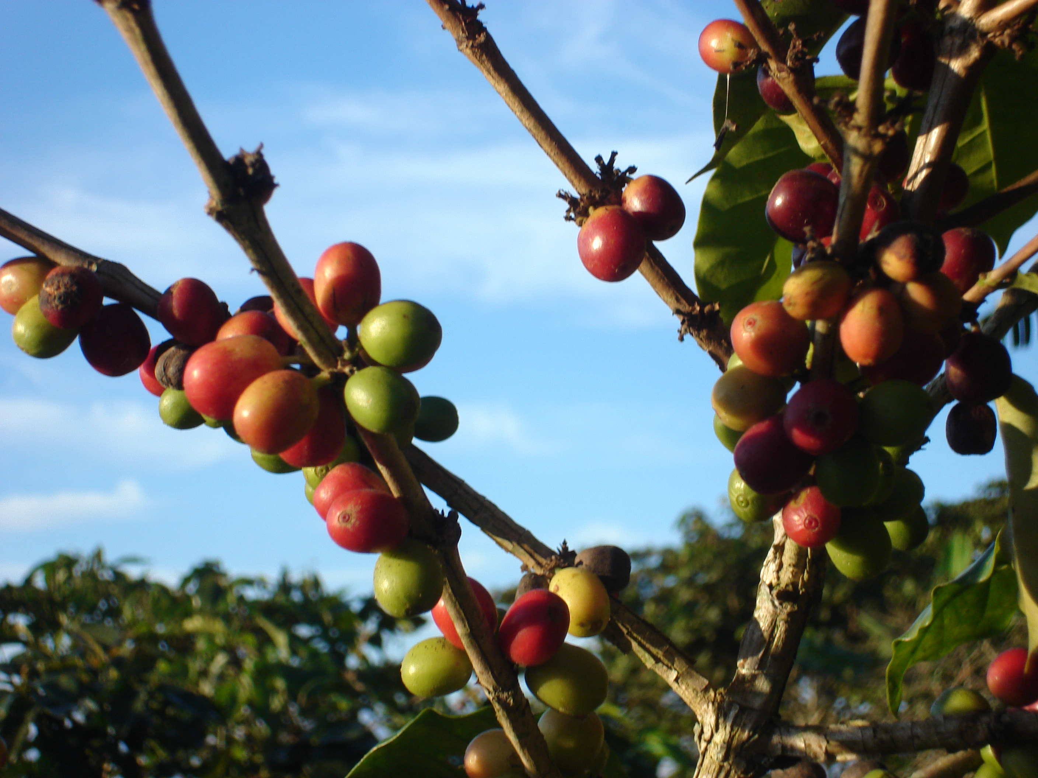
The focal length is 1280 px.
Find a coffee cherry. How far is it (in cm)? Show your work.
Position in the image: (226, 372)
Edges: (189, 400), (269, 341)
Apparent size = sqrt((269 - 189)^2 + (400 - 341)^2) = 99 px
Physical size: about 1.5 cm
Depth = focal length * physical size / apparent size = 1280 * 1.5 / 99 = 19.4 cm
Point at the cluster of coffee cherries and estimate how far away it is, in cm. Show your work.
Position in the image: (868, 378)
Edges: (837, 567), (887, 191)
Apparent size = sqrt((887 - 837)^2 + (567 - 191)^2) = 379 px
Physical size: about 6.3 cm
Depth = focal length * physical size / apparent size = 1280 * 6.3 / 379 = 21.3 cm
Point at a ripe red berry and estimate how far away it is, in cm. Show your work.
Position in the image: (368, 521)
Edges: (326, 518), (409, 525)
Apparent size = sqrt((409 - 326)^2 + (525 - 518)^2) = 83 px
Physical size: about 1.3 cm
Depth = focal length * physical size / apparent size = 1280 * 1.3 / 83 = 20.0 cm
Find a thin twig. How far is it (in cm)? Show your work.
Position in the image: (547, 561)
Edges: (406, 449), (713, 702)
Apparent size = sqrt((713 - 406)^2 + (702 - 449)^2) = 398 px
Physical size: about 7.7 cm
Depth = focal length * physical size / apparent size = 1280 * 7.7 / 398 = 24.8 cm
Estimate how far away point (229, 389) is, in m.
0.197
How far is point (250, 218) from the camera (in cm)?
18.0
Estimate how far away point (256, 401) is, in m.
0.187
